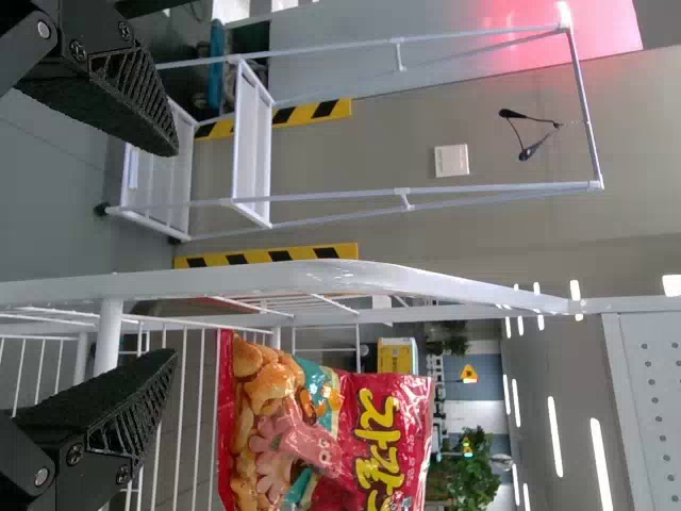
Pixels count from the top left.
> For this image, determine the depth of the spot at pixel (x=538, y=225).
Estimated at 140 centimetres.
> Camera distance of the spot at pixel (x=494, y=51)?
About 162 centimetres.
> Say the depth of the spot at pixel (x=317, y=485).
Around 36 centimetres.
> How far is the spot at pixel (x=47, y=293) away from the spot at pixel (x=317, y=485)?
26 centimetres
